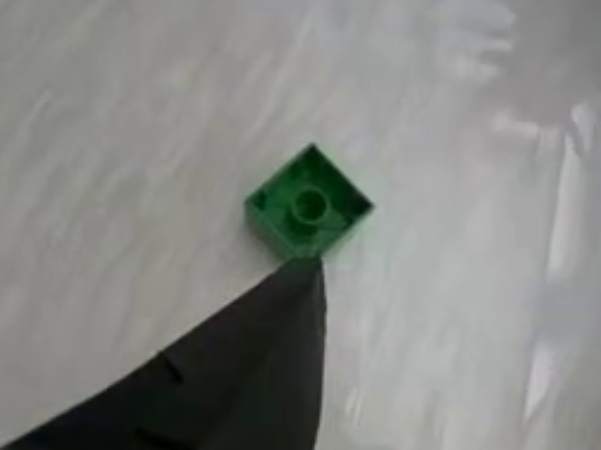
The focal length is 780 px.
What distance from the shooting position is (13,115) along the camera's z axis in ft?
0.94

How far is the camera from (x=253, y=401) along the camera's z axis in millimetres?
74

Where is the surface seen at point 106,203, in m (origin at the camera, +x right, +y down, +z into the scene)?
(-0.067, -0.008, 0.280)

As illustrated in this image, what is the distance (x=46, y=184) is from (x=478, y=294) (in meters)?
0.16

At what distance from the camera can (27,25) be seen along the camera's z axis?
294 millimetres

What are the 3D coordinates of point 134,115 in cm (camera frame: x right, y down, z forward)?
(-5.9, -4.0, 28.8)

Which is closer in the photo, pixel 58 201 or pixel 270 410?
pixel 270 410

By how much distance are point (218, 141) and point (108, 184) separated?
0.135 feet

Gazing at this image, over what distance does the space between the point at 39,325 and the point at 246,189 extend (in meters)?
0.08

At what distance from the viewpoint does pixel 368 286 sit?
27.9 centimetres

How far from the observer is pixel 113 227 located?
278mm

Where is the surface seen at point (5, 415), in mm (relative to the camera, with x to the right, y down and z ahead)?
(-92, 60, 261)

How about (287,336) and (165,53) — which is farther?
(165,53)

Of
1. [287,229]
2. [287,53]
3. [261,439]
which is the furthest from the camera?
[287,53]

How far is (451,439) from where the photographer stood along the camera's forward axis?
0.27 m

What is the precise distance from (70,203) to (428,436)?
148 millimetres

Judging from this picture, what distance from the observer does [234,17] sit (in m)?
0.30

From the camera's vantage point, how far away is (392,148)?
0.29 meters

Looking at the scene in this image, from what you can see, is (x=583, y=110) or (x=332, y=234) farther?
(x=583, y=110)

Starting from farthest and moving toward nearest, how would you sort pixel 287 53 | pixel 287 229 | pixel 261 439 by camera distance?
pixel 287 53, pixel 287 229, pixel 261 439

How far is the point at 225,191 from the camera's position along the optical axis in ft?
0.93

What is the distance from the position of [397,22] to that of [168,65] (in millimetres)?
92

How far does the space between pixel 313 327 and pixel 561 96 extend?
241mm
